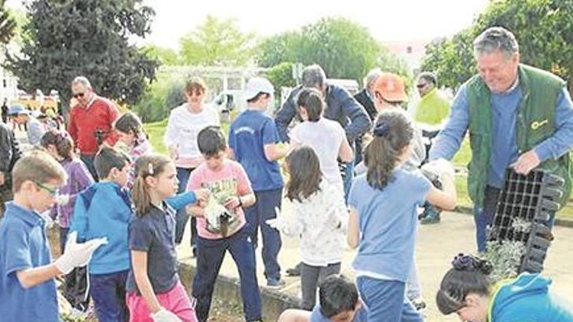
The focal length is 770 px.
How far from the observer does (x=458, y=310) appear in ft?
9.94

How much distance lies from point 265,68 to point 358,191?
198 ft

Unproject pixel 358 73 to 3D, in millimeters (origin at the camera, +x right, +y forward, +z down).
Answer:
(6248, 66103, -7529)

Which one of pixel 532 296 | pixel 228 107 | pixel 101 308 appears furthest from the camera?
pixel 228 107

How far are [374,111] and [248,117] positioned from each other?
6.46ft

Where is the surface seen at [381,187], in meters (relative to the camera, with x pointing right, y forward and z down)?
(0.45, 3.64, 0.13)

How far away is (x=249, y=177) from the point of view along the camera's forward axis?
6013 mm

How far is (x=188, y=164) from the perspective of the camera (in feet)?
23.5

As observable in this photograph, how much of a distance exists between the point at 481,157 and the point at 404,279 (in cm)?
95

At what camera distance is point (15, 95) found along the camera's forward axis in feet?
175

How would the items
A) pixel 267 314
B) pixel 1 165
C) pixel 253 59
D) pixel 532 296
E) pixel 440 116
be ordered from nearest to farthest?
pixel 532 296 → pixel 267 314 → pixel 440 116 → pixel 1 165 → pixel 253 59

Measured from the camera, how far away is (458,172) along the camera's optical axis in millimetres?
14982

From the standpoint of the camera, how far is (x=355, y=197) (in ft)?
12.4

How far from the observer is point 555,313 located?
292 cm

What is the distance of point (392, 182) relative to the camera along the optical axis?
364 cm

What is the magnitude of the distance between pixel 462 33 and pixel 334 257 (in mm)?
22712

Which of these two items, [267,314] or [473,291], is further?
[267,314]

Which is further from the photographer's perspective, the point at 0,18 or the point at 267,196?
the point at 0,18

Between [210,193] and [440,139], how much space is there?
151cm

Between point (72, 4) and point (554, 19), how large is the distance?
16010 millimetres

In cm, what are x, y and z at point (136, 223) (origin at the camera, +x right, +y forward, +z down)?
(-79, 403, 33)

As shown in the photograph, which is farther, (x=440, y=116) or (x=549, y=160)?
(x=440, y=116)

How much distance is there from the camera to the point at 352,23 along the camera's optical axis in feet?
229
